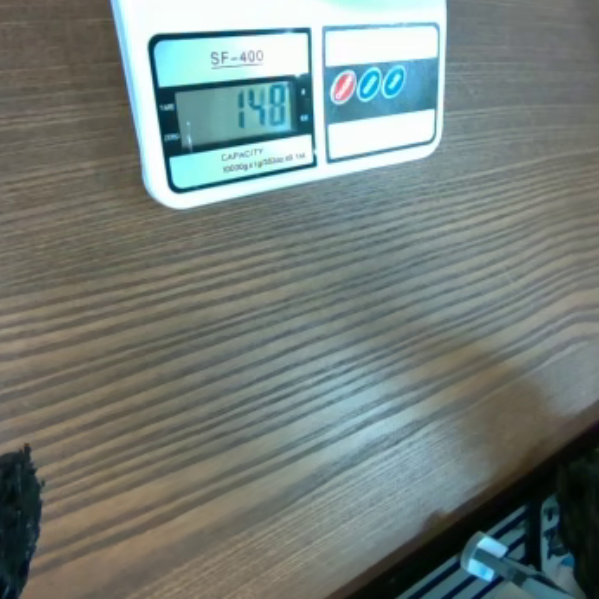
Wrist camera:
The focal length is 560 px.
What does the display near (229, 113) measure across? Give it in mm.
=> 19 mm.
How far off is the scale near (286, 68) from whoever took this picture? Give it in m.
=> 0.220 m.
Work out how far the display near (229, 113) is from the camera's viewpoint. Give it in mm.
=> 212 mm.
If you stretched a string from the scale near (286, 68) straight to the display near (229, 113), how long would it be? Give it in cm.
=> 3.0 cm.
